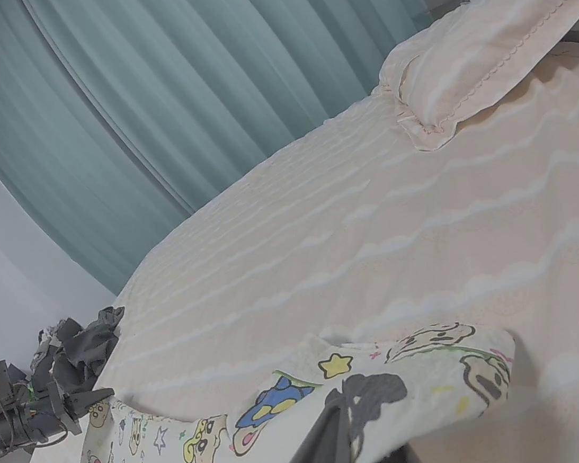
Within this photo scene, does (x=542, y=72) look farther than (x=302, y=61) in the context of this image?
No

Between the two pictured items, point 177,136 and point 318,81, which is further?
point 177,136

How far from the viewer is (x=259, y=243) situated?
0.464 meters

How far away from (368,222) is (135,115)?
1.644 meters

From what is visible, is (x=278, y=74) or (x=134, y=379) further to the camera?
(x=278, y=74)

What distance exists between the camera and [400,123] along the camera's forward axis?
437mm

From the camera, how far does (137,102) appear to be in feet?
4.590

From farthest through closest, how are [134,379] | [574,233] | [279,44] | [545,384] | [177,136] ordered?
1. [177,136]
2. [279,44]
3. [134,379]
4. [574,233]
5. [545,384]

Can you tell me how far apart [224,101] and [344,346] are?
141.2 cm

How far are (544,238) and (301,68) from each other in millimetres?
1298

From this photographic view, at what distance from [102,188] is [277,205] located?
69.49 inches

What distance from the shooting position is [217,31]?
1.138 metres

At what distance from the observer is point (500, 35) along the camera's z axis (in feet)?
0.846

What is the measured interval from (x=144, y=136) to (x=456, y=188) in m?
1.702

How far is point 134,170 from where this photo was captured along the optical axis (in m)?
1.636

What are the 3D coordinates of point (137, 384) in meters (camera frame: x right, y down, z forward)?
(-0.264, 0.243, 0.398)

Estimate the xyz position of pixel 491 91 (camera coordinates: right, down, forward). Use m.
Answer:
(0.258, -0.198, 0.283)

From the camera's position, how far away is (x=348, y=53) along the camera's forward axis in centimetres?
112.5

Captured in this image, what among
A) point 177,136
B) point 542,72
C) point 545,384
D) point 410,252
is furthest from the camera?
point 177,136

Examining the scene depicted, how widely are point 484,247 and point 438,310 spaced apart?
2.37 inches

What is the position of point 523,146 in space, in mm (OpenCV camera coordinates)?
(226, -92, 206)

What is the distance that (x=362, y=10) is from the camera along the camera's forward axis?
1.014m

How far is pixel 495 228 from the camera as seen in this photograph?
6.58 inches
